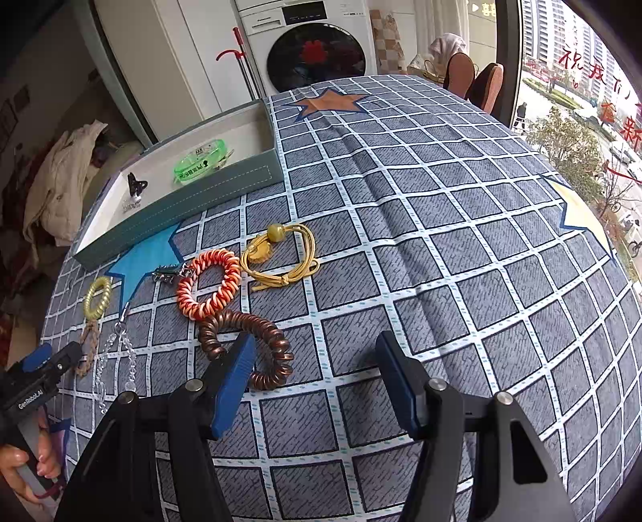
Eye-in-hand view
The counter @ 401,201 sits 177 millimeters from the camera.
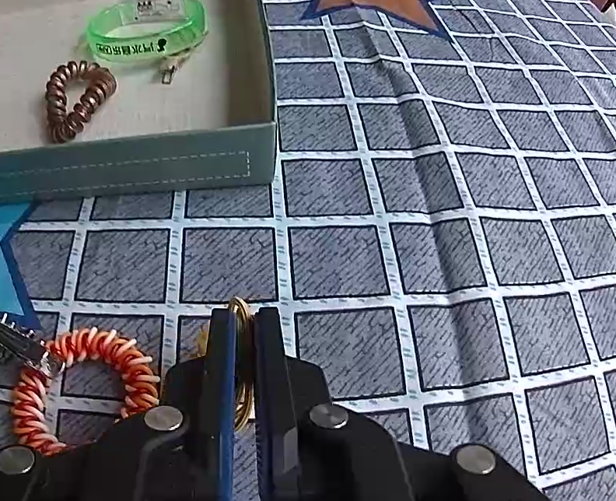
The tray @ 35,170 sits 180 millimeters from the camera.
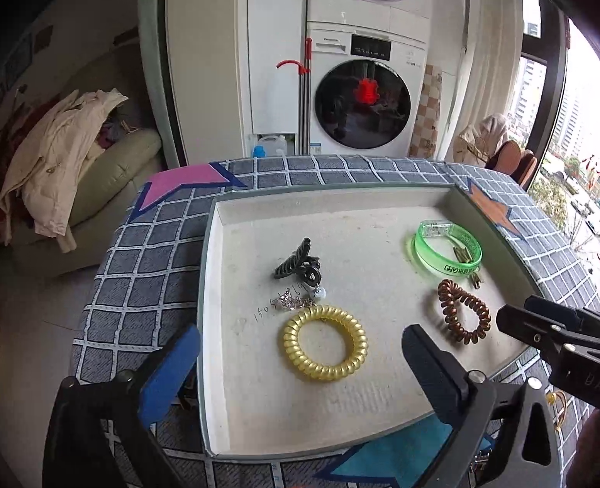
Point 337,128 sits 1101 millimeters from the camera.
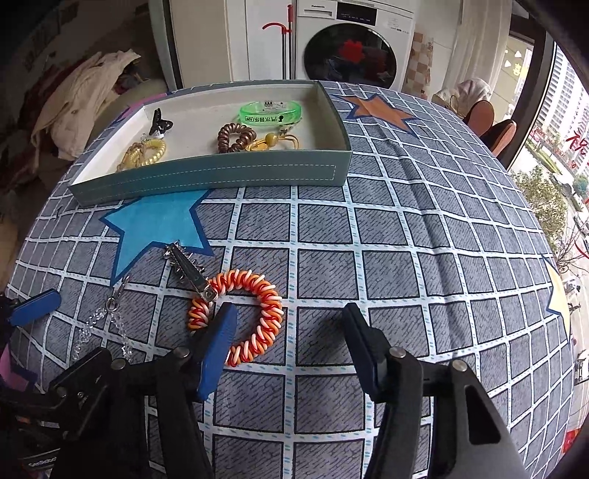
The tray @ 206,177 sits 169 millimeters from the camera.
